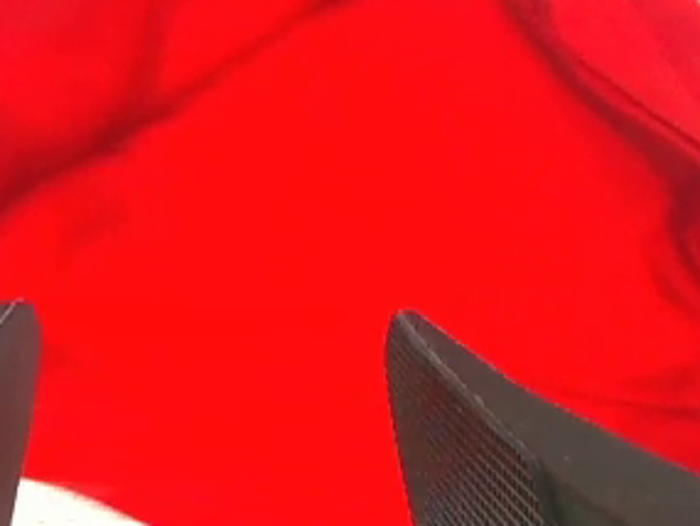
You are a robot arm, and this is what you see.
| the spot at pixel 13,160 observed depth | 9 inches |
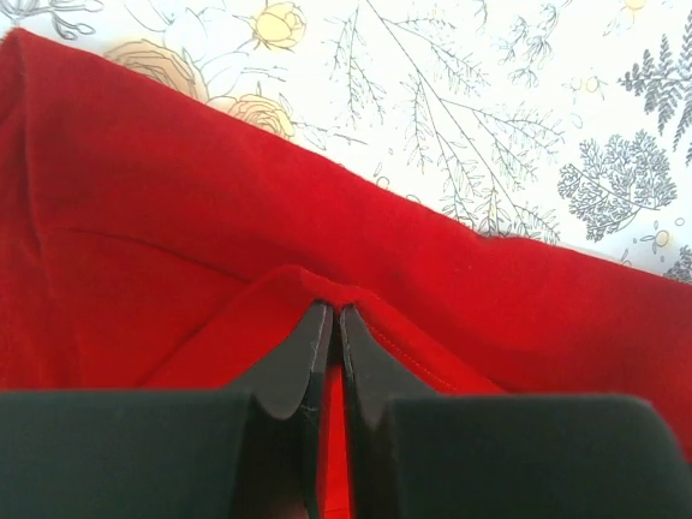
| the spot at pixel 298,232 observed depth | 7 inches |
